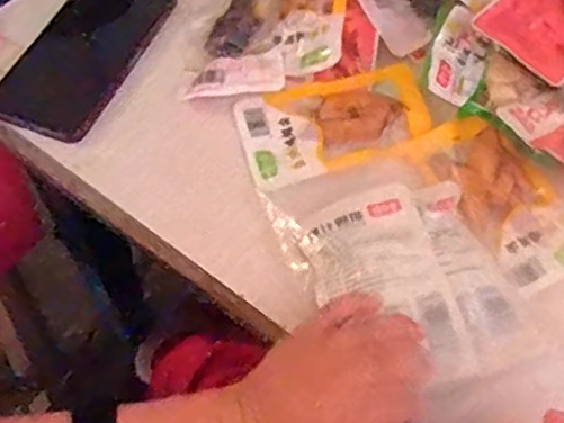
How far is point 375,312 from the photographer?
0.402 meters

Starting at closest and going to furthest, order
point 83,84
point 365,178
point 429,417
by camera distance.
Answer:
point 429,417 < point 365,178 < point 83,84

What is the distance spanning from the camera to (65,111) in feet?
1.726

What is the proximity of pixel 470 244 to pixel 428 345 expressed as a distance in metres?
0.085

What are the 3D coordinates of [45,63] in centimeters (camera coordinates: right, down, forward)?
(-17.8, -11.2, 54.7)

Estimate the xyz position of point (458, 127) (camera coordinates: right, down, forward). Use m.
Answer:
(0.131, -0.062, 0.512)

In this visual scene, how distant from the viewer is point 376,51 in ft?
1.805

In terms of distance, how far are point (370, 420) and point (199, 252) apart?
0.160m

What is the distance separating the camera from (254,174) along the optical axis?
497 mm

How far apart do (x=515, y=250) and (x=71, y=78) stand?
0.347m

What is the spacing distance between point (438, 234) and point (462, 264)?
0.026m

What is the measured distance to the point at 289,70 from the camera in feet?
1.754

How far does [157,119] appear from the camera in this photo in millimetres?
521

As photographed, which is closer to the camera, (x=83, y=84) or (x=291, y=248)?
(x=291, y=248)

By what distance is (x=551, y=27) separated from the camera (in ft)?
1.659

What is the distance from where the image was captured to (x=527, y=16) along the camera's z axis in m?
0.508

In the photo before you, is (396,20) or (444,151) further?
(396,20)

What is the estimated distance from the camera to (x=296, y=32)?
1.795 ft

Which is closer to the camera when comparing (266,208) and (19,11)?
(266,208)

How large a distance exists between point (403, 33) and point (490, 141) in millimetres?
121

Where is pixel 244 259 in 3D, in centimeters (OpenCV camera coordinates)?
(-2.4, 3.1, 46.3)

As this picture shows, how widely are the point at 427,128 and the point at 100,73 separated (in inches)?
9.79

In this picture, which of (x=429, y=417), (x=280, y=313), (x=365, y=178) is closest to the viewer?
(x=429, y=417)
